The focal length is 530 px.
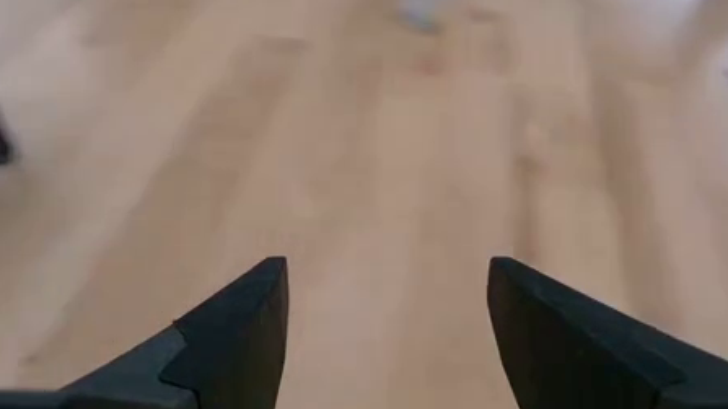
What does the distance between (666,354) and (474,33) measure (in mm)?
352

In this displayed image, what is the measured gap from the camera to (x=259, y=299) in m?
0.084

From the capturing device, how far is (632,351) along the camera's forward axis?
0.068 m

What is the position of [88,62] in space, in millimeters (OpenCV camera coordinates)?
(-184, -95, 340)

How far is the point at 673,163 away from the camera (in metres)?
0.300

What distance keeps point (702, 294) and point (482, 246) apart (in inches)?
3.82

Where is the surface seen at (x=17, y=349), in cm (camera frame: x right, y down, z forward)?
(-13.8, 5.8, 20.3)

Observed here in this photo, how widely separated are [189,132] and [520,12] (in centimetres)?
27.0

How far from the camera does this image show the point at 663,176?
29.2cm

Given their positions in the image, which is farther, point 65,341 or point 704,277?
point 704,277

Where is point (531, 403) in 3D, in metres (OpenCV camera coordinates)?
(0.027, 0.032, 0.088)

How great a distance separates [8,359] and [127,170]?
0.110 metres

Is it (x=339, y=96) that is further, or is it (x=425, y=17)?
(x=425, y=17)

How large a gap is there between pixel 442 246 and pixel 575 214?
0.240 feet

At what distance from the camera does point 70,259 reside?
233 mm

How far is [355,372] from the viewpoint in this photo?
0.207 metres

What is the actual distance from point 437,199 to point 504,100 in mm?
101

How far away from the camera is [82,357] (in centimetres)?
20.3

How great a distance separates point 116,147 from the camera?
286mm

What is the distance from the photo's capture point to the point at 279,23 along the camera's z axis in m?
0.384

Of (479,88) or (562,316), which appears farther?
(479,88)

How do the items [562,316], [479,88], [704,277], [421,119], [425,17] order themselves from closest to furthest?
[562,316] < [704,277] < [421,119] < [479,88] < [425,17]

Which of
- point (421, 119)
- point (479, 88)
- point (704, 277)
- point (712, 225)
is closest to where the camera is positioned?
point (704, 277)
